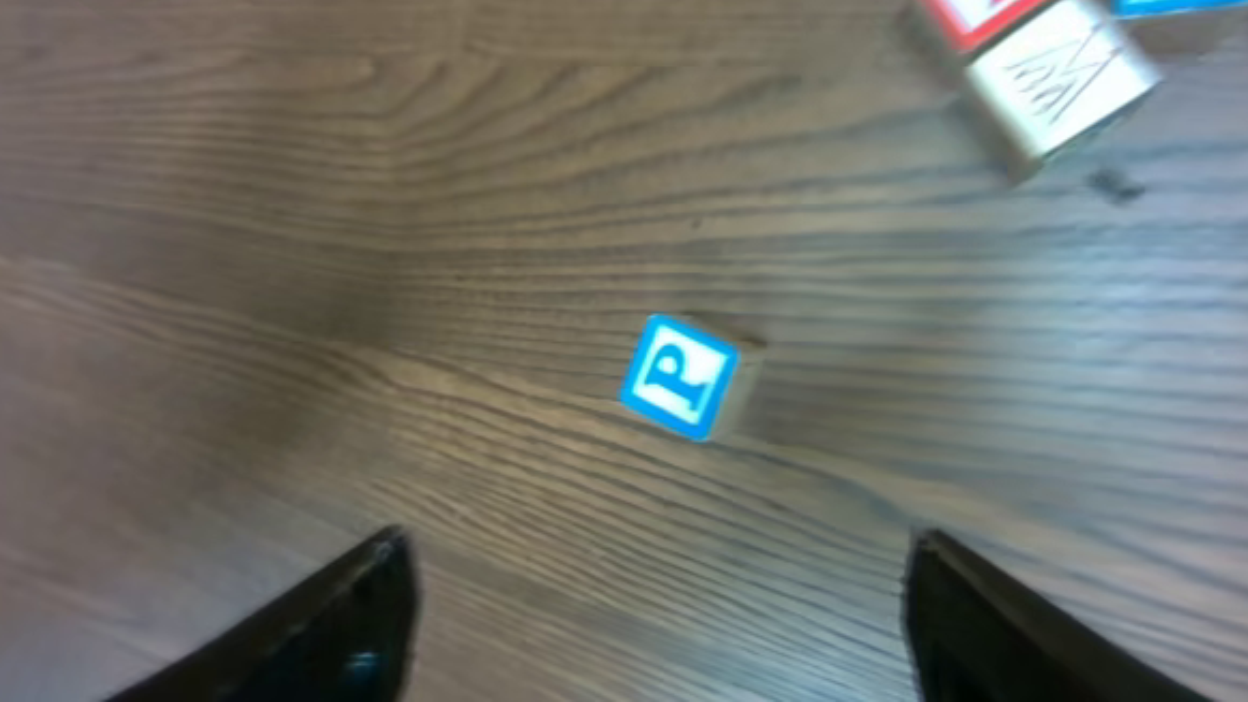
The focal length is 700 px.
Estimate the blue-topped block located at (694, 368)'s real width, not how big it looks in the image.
Roughly 3.1 cm
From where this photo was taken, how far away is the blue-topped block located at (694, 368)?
Roughly 20.4 cm
